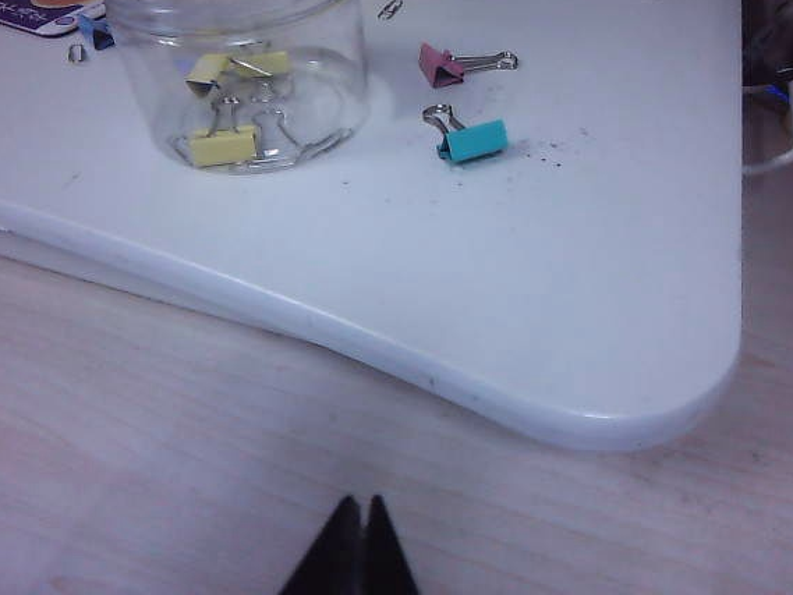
Question: Do you see a maroon clip anywhere? Write 1 for yes and 0 for no.
Answer: 1

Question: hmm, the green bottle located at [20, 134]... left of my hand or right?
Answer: Not in view.

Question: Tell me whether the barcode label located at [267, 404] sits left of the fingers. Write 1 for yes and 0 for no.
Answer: Not found.

Question: how much further does the gripper need to advance to be level with the teal clip located at [470, 138]
Report lengths in inches.
Answer: 7.2in.

